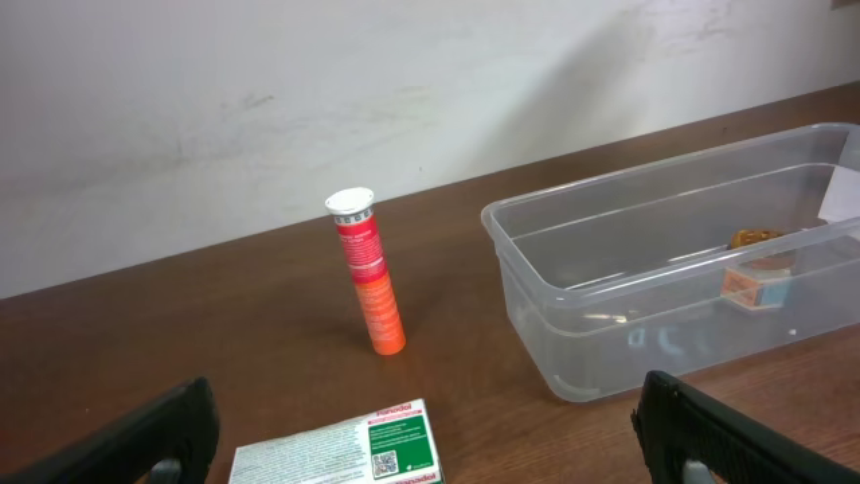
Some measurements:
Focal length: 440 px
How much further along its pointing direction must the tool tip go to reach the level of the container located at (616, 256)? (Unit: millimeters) Roughly 271 mm.
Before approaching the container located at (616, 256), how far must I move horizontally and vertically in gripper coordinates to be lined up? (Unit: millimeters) The gripper should go 164 mm right and 108 mm down.
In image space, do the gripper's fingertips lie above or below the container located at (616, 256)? The gripper's fingertips appear below the container located at (616, 256) in the photo.
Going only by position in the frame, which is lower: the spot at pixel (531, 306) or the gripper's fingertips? The gripper's fingertips are lower in the frame.
